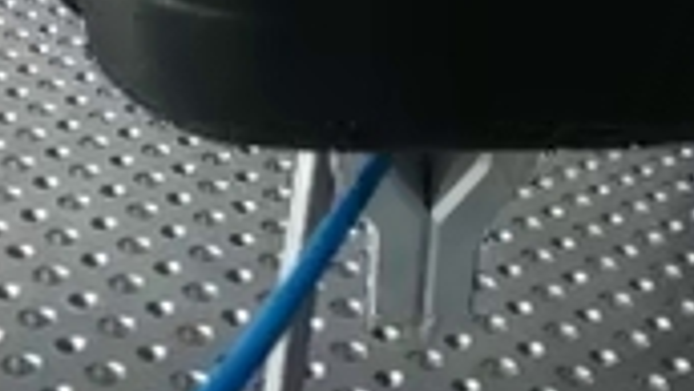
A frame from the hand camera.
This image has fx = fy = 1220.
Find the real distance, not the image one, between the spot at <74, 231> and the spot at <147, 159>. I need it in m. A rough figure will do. 0.05 meters
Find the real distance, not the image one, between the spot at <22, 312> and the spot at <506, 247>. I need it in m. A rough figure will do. 0.15 meters
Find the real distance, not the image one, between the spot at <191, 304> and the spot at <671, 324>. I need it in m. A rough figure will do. 0.14 meters
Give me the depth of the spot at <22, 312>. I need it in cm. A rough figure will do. 31 centimeters
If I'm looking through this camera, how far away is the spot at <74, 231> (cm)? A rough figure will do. 35 centimeters
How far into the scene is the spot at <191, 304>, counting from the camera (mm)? 322 millimeters
